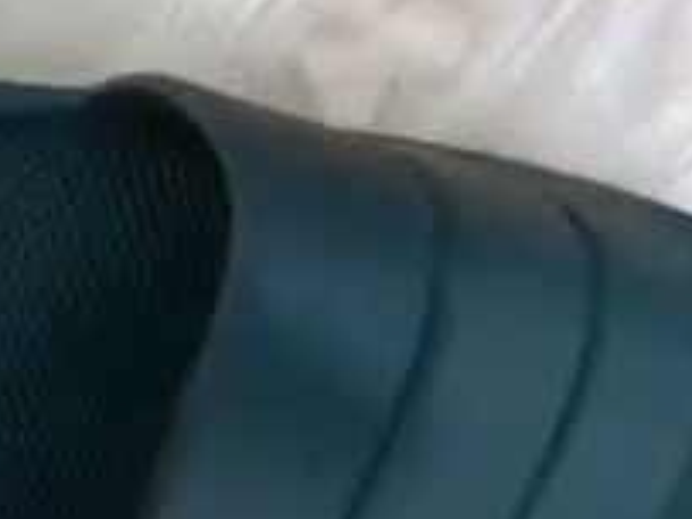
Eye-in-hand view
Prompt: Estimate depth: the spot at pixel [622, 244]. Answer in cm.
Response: 16.1 centimetres

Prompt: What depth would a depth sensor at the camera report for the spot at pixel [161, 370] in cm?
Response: 15.6 centimetres

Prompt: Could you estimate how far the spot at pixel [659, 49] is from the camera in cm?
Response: 19.7 centimetres

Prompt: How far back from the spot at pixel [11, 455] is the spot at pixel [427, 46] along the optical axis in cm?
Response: 2.5 centimetres

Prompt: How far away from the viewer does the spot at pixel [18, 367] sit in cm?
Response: 15.4 centimetres

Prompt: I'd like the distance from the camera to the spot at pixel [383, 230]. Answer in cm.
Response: 13.9 centimetres

